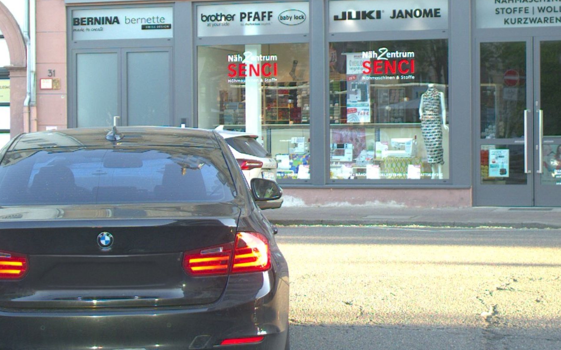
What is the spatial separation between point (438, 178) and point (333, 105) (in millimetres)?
2327

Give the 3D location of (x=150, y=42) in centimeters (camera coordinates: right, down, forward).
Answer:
(-228, -233, 2636)

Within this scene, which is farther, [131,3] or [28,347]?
[131,3]

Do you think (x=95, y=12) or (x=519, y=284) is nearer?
(x=519, y=284)

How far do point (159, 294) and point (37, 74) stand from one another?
2065cm

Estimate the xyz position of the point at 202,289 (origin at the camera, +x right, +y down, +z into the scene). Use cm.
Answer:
(-36, 52, 685)

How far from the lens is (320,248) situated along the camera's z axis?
16.6 metres

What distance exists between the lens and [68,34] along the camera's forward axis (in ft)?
87.8

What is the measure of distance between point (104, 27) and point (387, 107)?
562 centimetres

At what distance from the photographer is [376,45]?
28392 mm

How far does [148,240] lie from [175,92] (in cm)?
1951

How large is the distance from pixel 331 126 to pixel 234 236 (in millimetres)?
18629

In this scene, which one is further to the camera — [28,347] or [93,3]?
[93,3]

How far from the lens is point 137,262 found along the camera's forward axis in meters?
6.82

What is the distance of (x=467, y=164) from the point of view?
2458 centimetres

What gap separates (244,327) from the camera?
6858 millimetres

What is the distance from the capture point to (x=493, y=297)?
1175cm

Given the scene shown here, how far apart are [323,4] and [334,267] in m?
11.6

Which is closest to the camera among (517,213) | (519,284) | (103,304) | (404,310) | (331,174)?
(103,304)

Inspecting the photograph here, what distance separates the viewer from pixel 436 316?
10.8 metres

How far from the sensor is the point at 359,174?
82.9 ft

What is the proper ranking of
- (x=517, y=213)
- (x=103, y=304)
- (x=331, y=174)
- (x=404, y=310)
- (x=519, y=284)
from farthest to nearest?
(x=331, y=174) > (x=517, y=213) > (x=519, y=284) > (x=404, y=310) > (x=103, y=304)

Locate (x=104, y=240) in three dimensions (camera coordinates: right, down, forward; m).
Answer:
(-0.80, 0.30, 6.80)
